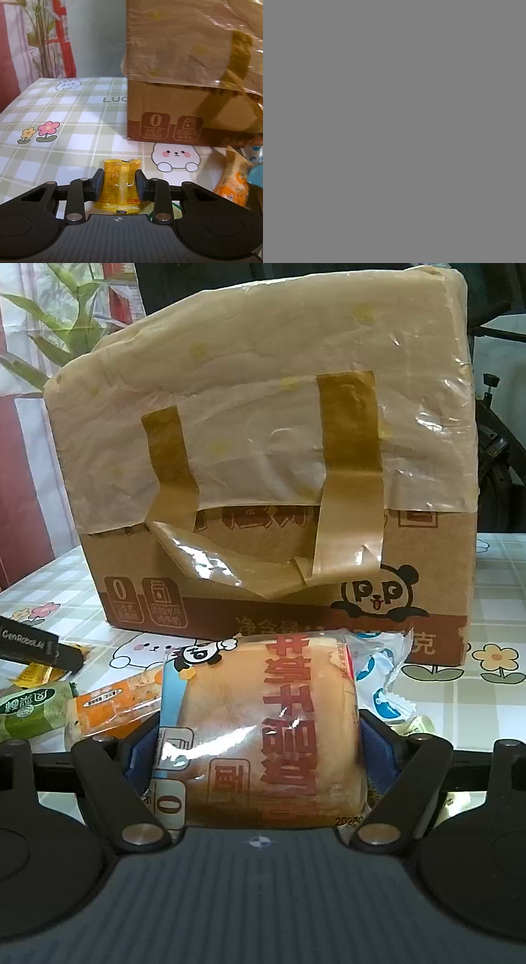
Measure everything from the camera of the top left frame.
Which sits in front relative to the camera, the orange packet at (233, 186) or the checked tablecloth at (45, 146)? the orange packet
Which of the small yellow packet at (120, 187) and the printed bunny at (176, 157) is at the greater distance from the camera? the printed bunny
In this image, which is closer: the taped cardboard box at (192, 81) or pixel (119, 73)? the taped cardboard box at (192, 81)
How far off is pixel (182, 168) from whoever took this picture? 181 mm
Which lies at a shorter distance from the camera: pixel (63, 113) or pixel (166, 57)? pixel (166, 57)
Pixel (75, 117) — depth? 255 mm
If I drew a straight line from the orange packet at (233, 186) to the printed bunny at (176, 157), how long would it be? 87 mm
